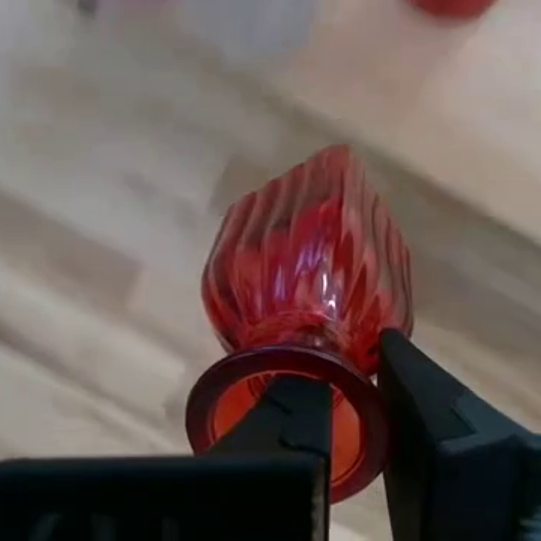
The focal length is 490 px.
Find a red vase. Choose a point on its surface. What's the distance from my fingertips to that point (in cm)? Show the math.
Where the fingertips would meet: pixel (349, 354), depth ≈ 10.9 cm
Red vase: pixel (308, 265), depth ≈ 10.6 cm
Forward = object depth − fingertip depth = 10.6 − 10.9 = -0.3 cm
Right of the fingertips ≈ -0.9 cm
Down from the fingertips ≈ -2.0 cm
Total distance = √(forward² + right² + down²) = √((-0.3)² + (-0.9)² + (-2.0)²) = 2.2 cm
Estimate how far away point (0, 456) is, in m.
0.30
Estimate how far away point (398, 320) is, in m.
0.12
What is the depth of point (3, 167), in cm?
28.8
